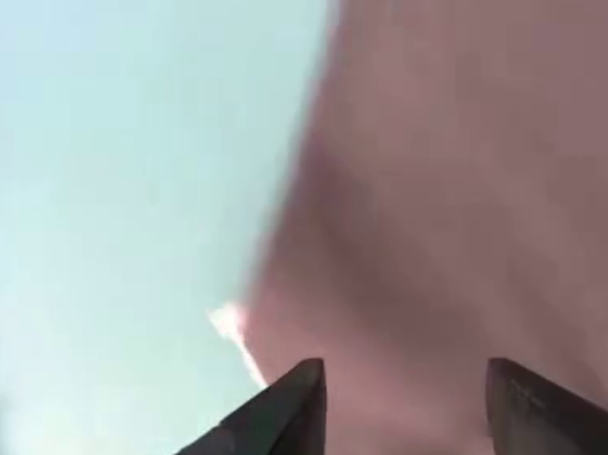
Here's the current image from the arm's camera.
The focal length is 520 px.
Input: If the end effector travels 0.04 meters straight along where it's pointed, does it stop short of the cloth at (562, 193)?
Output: yes
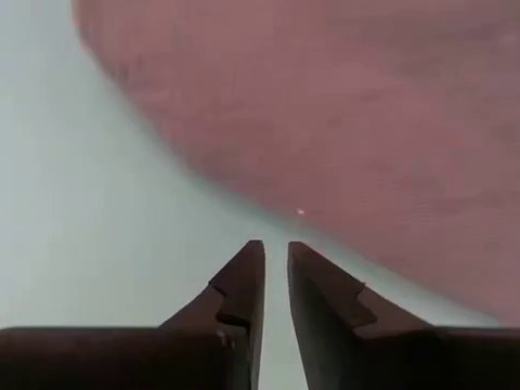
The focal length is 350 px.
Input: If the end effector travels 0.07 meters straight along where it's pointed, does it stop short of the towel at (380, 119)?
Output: yes
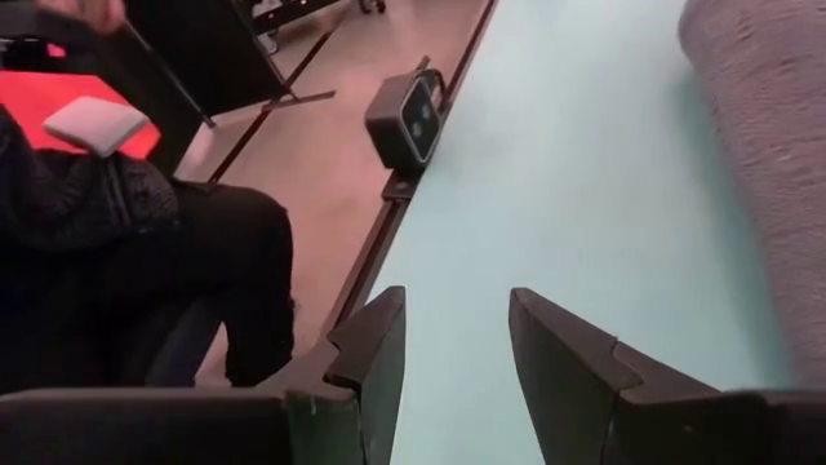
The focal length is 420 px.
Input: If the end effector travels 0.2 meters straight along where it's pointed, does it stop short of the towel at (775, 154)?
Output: no
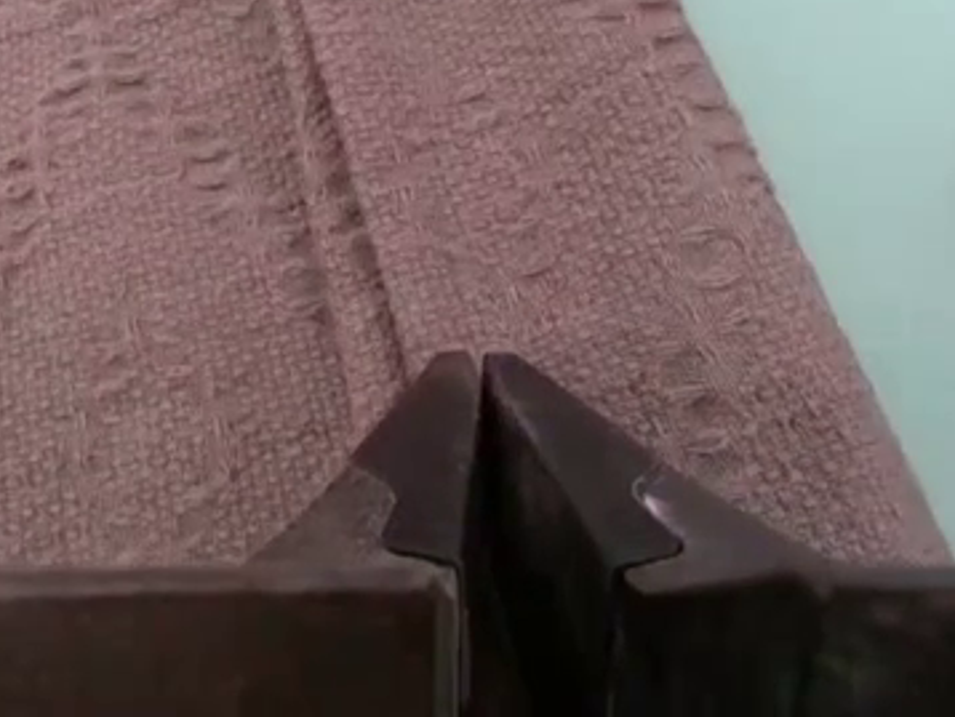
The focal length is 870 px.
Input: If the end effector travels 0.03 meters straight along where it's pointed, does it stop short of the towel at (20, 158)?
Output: yes
